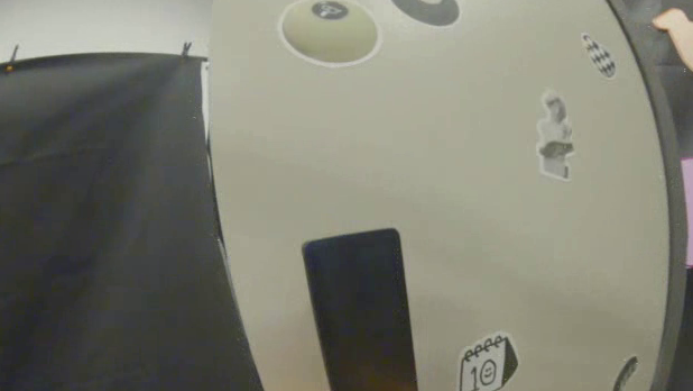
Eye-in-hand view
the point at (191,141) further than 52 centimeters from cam yes
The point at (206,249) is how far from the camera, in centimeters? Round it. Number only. 110
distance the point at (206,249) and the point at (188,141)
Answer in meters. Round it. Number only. 0.42
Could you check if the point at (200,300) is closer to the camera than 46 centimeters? no
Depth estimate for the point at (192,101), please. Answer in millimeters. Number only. 1190
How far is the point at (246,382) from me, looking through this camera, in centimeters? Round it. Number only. 102
